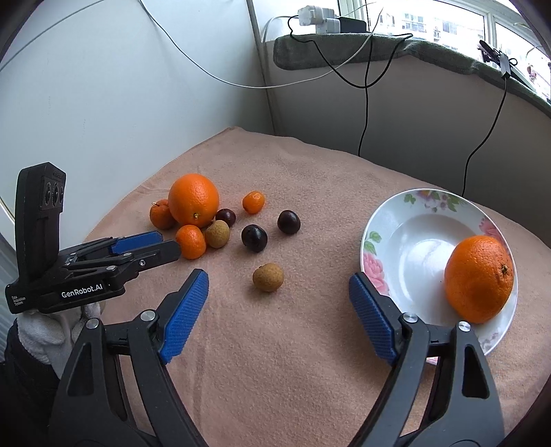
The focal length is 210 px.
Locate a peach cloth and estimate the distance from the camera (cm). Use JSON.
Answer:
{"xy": [310, 360], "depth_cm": 13.1}

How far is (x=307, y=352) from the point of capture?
13.7 centimetres

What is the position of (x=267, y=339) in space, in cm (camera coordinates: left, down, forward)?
(0.7, 9.8, 14.9)

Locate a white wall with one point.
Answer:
(103, 86)

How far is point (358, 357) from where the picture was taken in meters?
0.127

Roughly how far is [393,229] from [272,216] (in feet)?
0.438

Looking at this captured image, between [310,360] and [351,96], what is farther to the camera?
[351,96]

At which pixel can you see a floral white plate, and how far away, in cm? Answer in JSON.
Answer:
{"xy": [417, 240], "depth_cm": 17.9}

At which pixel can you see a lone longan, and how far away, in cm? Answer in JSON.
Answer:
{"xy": [268, 276], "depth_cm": 17.2}

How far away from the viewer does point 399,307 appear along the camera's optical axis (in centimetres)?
13.6

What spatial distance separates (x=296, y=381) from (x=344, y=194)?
207 mm

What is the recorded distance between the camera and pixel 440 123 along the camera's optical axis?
265 millimetres

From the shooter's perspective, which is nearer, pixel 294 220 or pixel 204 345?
pixel 204 345

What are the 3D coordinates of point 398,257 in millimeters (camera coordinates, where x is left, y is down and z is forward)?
(-112, 38, 170)

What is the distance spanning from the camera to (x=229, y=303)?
0.177m

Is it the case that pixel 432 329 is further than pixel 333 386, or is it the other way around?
pixel 333 386

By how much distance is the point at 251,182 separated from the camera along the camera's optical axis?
0.296 metres

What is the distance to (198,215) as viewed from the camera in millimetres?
222

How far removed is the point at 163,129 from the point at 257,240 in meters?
0.297

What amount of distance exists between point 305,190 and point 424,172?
281 millimetres

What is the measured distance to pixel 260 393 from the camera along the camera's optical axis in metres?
0.117

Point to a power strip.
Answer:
[320, 15]
